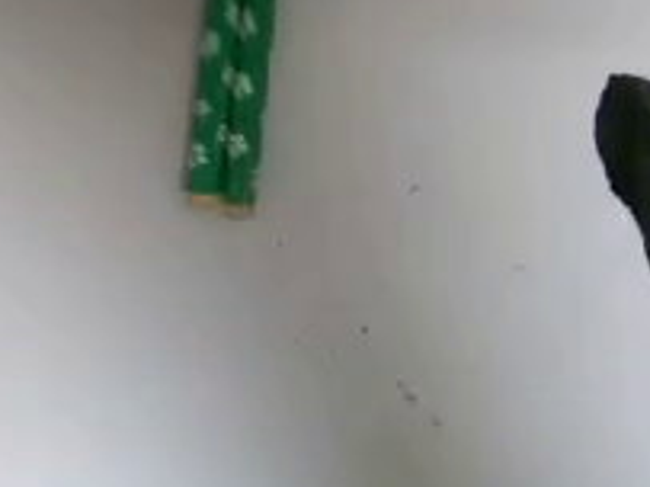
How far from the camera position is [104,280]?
0.740 feet

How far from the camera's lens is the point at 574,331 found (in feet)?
0.794

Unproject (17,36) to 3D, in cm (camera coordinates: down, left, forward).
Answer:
(-4.3, 6.4, 21.1)

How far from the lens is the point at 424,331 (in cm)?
23.7

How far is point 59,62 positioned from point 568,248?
116 mm

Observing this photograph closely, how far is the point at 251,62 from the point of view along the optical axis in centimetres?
21.5

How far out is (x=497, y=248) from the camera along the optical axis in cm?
23.6

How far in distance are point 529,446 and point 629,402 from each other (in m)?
0.023

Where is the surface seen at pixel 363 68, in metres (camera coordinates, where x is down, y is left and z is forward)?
(-0.037, -0.008, 0.224)

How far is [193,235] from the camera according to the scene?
226mm

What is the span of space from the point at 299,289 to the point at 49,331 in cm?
5.5

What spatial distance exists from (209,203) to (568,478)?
100 mm

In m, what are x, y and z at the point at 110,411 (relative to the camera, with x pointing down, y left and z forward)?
(0.037, 0.048, 0.232)

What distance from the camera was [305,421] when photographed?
0.783 ft

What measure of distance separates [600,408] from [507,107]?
0.070m

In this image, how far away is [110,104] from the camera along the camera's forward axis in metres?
0.218

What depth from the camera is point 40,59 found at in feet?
0.701

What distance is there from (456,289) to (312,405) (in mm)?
40
